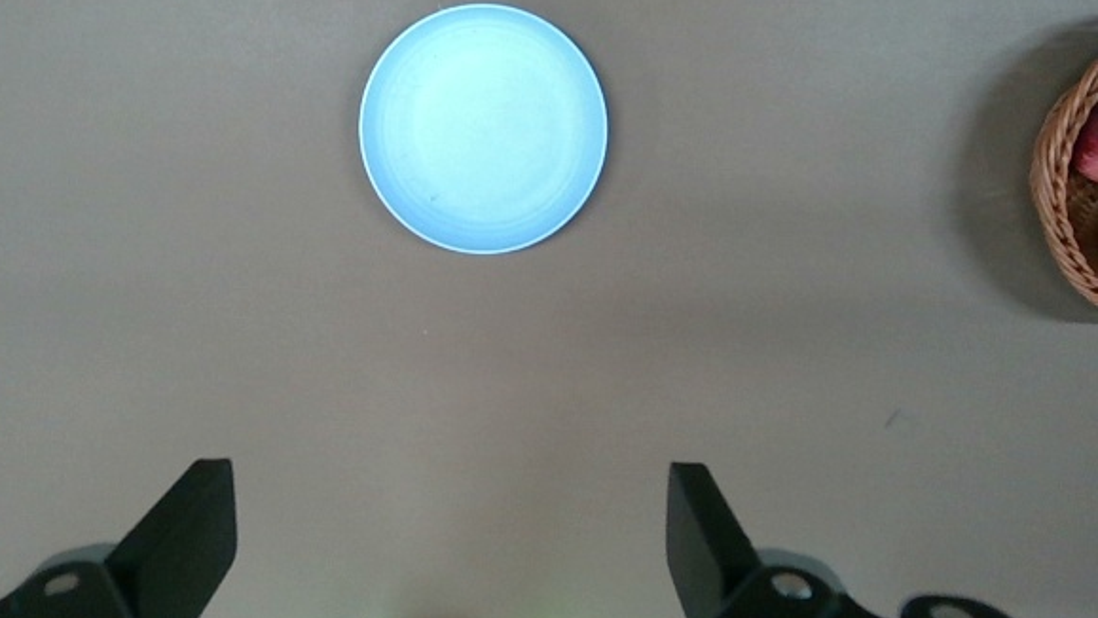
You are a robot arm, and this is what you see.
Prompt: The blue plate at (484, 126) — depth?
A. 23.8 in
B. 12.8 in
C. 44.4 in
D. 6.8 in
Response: A. 23.8 in

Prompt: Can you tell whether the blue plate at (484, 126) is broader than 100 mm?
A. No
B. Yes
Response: B. Yes

